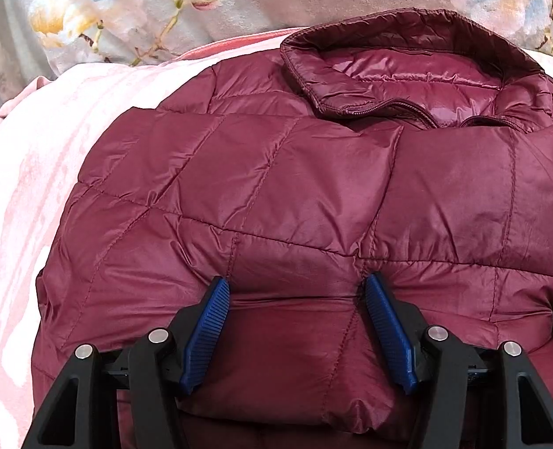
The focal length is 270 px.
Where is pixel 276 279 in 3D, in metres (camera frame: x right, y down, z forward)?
(0.000, 0.024, 0.115)

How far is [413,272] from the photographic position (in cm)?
9.9

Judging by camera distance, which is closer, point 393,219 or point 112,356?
point 112,356

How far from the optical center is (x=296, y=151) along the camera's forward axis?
134mm

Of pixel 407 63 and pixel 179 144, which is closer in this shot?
pixel 179 144

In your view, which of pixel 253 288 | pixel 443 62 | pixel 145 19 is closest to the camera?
pixel 253 288

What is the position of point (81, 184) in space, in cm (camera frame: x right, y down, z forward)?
(-14.0, -2.6, 15.6)

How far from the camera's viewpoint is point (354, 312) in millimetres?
103

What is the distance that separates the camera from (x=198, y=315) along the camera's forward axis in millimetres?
87

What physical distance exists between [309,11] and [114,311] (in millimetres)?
385

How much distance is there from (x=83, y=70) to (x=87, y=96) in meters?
0.12

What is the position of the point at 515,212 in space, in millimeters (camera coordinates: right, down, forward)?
(98, -4, 80)

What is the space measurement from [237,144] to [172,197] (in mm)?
46

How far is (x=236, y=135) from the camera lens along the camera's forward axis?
15.4 cm

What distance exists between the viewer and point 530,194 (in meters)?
0.08

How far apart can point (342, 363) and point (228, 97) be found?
0.20 metres

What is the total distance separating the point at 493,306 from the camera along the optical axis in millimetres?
80

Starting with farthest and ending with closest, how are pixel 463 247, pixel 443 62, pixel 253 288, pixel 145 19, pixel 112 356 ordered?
pixel 145 19 > pixel 443 62 > pixel 253 288 > pixel 463 247 > pixel 112 356

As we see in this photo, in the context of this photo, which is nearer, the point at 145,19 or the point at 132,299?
the point at 132,299

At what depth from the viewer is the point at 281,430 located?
0.07m

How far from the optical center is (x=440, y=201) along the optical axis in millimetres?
97

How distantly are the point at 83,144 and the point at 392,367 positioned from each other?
0.33 meters

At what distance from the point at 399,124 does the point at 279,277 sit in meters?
0.13
